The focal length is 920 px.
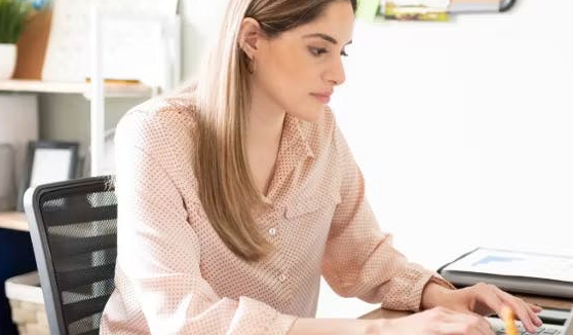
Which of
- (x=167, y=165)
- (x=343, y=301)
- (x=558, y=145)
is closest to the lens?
(x=167, y=165)

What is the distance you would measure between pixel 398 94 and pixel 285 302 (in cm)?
87

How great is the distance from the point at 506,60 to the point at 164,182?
1.03m

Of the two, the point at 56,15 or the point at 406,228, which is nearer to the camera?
the point at 406,228

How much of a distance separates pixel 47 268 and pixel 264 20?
49cm

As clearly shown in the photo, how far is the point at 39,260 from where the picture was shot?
4.57 ft

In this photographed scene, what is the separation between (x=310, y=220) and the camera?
1496mm

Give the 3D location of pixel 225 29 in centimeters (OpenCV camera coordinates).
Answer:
(-9, -21, 142)

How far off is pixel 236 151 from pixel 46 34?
1532 millimetres

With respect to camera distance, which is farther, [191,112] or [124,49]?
[124,49]

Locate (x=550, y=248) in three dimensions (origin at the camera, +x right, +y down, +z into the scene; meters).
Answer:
(0.59, 0.18, 2.02)

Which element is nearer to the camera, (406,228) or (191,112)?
(191,112)

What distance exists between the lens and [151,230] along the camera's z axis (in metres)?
1.24

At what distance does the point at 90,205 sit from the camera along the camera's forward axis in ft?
4.91

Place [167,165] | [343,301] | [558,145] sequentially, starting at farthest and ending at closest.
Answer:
[343,301] > [558,145] > [167,165]

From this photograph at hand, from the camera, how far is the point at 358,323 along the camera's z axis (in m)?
1.16

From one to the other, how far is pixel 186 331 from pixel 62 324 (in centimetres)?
32

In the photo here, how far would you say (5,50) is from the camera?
2578 millimetres

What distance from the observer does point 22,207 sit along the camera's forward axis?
8.33 feet

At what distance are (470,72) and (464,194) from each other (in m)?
0.28

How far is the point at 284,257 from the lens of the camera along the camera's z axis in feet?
4.77

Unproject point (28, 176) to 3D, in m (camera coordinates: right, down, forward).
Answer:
(-0.71, 0.02, 2.58)

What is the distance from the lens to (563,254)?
2.00 metres
